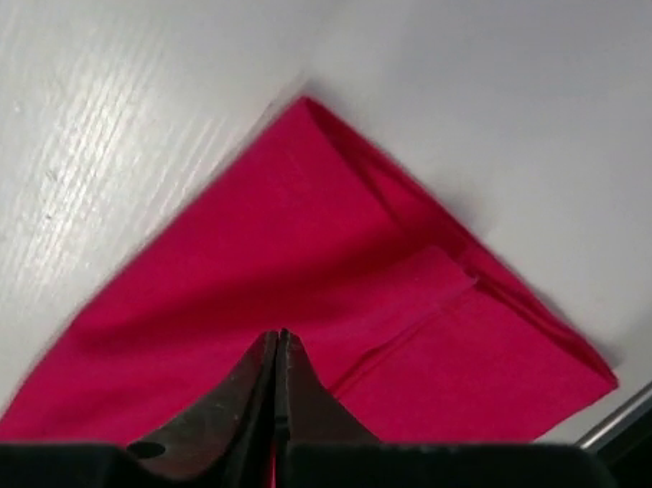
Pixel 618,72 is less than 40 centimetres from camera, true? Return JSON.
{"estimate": true}

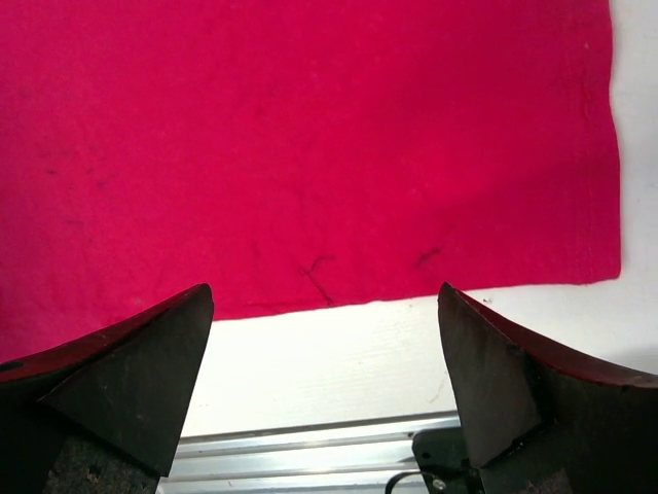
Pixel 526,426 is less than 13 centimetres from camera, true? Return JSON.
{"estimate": true}

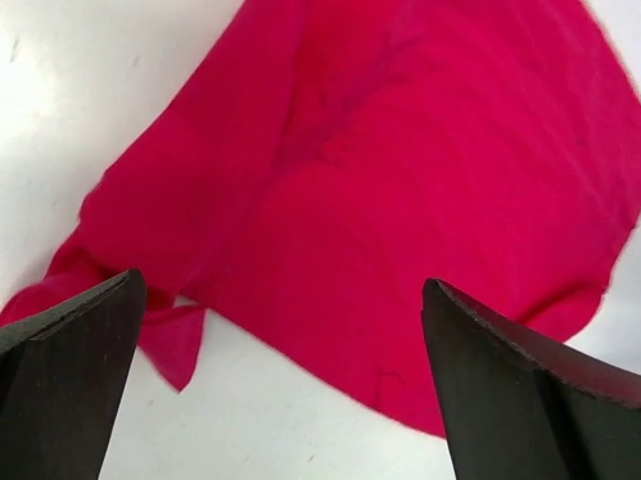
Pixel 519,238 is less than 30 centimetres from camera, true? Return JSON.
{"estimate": false}

